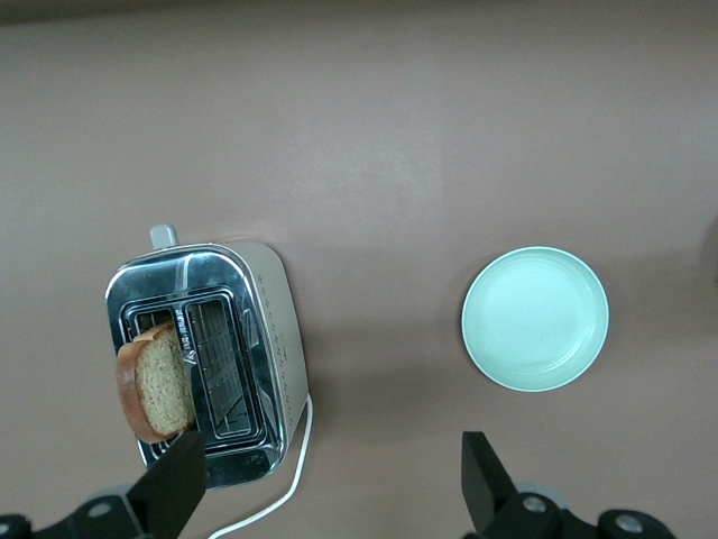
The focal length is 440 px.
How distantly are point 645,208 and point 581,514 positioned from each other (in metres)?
0.452

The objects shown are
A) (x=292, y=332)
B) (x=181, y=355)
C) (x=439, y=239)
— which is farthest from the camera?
(x=439, y=239)

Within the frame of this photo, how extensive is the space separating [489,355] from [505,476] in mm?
507

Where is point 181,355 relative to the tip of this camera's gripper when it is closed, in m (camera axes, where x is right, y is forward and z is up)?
(-0.182, 0.294, -0.023)

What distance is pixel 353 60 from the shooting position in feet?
1.885

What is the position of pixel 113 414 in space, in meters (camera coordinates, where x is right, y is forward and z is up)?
(-0.363, 0.628, -0.204)

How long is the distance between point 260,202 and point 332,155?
0.384 feet

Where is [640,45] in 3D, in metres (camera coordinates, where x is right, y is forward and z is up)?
(0.366, 0.568, 0.302)

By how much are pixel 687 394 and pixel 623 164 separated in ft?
1.116

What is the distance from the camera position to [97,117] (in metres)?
0.586

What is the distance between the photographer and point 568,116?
0.579 m

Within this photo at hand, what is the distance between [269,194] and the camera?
594 millimetres

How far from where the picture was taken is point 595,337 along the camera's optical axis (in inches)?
23.33

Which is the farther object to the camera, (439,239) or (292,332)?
(439,239)

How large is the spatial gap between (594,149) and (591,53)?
0.412 feet

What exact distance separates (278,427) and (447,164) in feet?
1.285

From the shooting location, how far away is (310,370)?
61.8cm

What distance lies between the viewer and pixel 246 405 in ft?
1.423

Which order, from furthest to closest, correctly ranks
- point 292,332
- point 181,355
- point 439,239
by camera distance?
point 439,239, point 292,332, point 181,355

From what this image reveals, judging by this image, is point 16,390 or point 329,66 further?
point 16,390

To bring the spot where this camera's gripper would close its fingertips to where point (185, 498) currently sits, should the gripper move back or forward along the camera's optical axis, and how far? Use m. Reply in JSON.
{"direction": "back", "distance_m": 0.030}

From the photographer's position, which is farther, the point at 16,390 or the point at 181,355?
the point at 16,390

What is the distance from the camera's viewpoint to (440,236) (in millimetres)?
597

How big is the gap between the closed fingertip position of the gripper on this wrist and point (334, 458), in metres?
0.511

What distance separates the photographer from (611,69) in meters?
0.572

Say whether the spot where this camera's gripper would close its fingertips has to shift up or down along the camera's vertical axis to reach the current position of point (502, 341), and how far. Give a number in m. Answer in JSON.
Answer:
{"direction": "down", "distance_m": 0.032}

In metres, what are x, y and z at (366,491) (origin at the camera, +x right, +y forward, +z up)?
(0.005, 0.635, -0.318)
